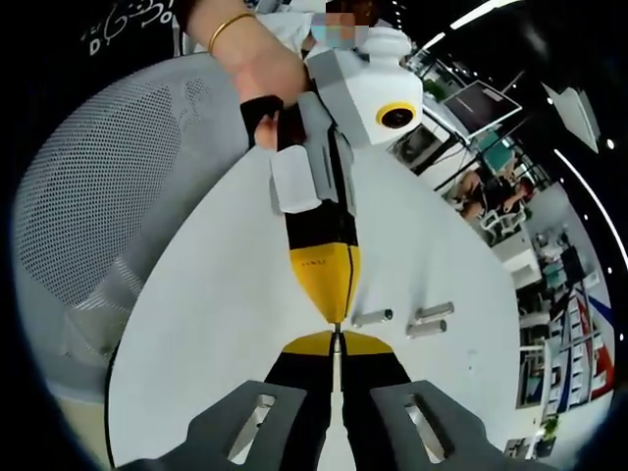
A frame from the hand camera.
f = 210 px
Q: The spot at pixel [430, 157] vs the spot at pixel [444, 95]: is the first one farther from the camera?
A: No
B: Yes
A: A
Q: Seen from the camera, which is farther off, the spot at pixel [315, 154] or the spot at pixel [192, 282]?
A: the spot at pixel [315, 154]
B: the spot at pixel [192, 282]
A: B
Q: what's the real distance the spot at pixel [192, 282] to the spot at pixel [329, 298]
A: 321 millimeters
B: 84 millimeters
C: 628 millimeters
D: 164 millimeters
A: D
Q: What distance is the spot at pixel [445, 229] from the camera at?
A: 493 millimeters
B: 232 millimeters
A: A
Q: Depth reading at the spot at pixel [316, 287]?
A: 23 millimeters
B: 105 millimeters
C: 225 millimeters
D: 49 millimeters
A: B
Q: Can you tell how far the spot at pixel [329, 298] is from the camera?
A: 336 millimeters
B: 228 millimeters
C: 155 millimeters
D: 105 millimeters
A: D
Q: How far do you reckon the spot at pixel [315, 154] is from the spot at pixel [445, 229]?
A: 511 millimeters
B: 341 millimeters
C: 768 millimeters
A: A
